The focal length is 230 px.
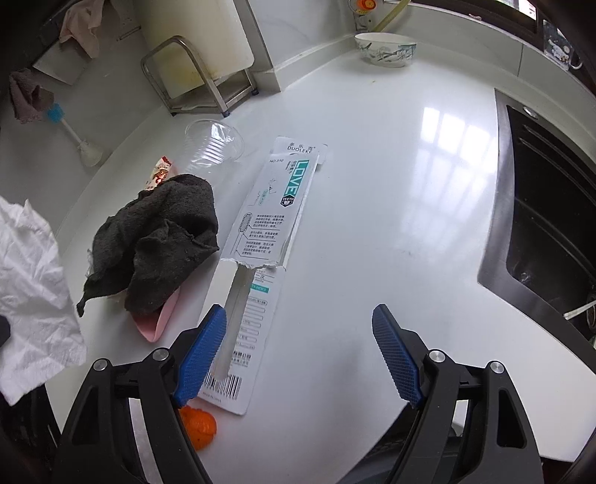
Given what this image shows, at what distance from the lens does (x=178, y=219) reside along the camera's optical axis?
138mm

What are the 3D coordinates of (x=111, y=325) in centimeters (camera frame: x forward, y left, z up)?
(18.6, 21.3, -8.1)

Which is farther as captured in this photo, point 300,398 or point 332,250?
point 332,250

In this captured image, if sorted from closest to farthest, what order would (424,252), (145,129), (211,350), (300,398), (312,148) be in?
1. (211,350)
2. (300,398)
3. (424,252)
4. (312,148)
5. (145,129)

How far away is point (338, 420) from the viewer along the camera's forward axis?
4.53 inches

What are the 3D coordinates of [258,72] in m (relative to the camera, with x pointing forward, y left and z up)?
(0.282, 0.066, 0.295)

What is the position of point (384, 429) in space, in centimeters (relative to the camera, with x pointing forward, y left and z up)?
(10.5, -5.4, -11.0)

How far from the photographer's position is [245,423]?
0.124m

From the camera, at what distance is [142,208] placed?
118mm

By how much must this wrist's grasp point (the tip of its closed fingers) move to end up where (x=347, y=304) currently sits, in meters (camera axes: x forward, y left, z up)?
(0.018, -0.031, 0.003)

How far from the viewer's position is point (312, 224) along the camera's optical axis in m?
0.180

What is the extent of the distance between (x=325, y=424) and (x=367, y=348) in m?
0.058

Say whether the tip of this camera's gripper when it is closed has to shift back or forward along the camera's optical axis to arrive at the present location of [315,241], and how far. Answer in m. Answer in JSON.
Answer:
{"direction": "forward", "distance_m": 0.043}

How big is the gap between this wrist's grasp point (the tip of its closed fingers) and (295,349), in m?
0.029

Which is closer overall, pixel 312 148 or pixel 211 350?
pixel 211 350

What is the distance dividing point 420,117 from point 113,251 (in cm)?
32.3

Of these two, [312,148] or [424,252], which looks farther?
[312,148]

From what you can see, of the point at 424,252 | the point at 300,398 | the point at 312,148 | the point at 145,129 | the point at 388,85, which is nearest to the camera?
the point at 300,398

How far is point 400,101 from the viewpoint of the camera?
23.4cm

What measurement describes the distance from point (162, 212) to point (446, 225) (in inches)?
8.07

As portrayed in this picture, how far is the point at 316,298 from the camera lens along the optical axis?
154 mm

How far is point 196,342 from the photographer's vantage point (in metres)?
0.082

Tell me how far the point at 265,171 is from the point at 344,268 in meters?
0.108

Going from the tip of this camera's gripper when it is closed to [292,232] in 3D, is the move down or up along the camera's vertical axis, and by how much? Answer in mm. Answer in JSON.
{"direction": "up", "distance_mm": 52}

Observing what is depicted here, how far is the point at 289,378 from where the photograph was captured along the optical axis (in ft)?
0.440

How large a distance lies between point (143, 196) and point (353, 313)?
167 millimetres

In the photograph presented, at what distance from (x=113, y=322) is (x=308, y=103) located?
37.0 cm
